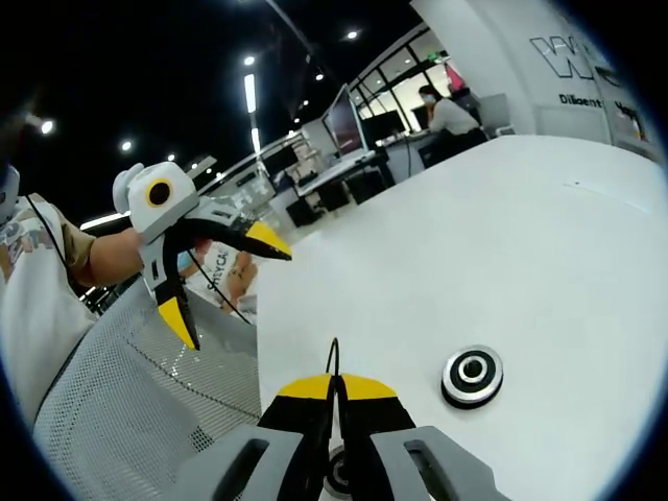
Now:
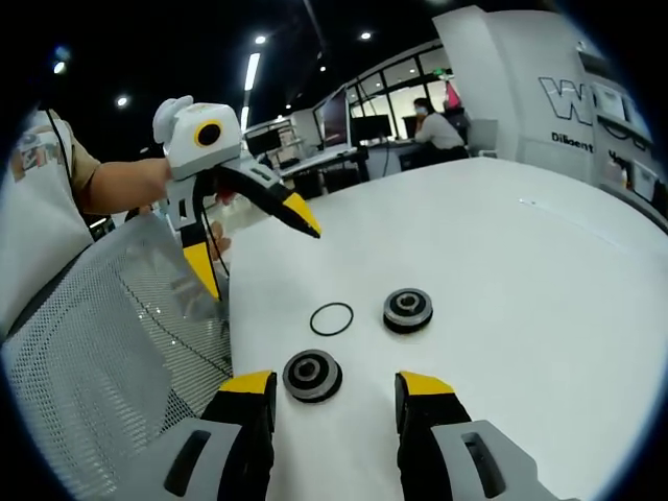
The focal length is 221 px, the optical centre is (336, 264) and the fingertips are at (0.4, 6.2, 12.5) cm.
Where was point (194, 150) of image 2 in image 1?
[152, 212]
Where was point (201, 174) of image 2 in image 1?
[169, 231]
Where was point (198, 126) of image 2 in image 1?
[147, 189]
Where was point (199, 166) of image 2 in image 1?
[164, 224]
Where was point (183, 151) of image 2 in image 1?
[143, 216]
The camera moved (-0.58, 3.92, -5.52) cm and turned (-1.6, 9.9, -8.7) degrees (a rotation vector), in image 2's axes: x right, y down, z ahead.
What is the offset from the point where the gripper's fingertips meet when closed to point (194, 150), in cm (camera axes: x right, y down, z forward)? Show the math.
Same point in image 1: (152, 212)
Lens distortion: significant, but it mostly cancels in the depth
Corrected for the turn = (152, 212) rotated by (1.6, -9.9, 8.7) degrees = (87, 159)
Parallax in x = 87 - 194 = -107 px
Pixels from centre = 87 - 336 = -249 px
Depth = (focal length · move right - pixels from centre · move ahead) / parallax = (221 · (-0.58) - (-249) · (-5.52)) / (-107) = (-128.18 - 1374.48) / (-107) = -1502.66 / (-107) = 14.0 cm
Right of the camera ≈ -12.0 cm
Down from the camera ≈ -9.6 cm
Offset = (right, down, depth) - fingertips = (-12.0, -9.6, 14.0) - (0.4, 6.2, 12.5) = (-12.4, -15.8, 1.5) cm
Between the fingers? no
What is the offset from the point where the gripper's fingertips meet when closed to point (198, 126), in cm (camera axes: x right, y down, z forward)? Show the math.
Same point in image 1: (147, 189)
Lens distortion: too large to triangulate
Depth ≈ 13.4 cm
Right of the camera ≈ -11.8 cm
Down from the camera ≈ -11.8 cm
Offset = (right, down, depth) - fingertips = (-11.8, -11.8, 13.4) - (0.4, 6.2, 12.5) = (-12.2, -18.0, 0.9) cm
Between the fingers? no
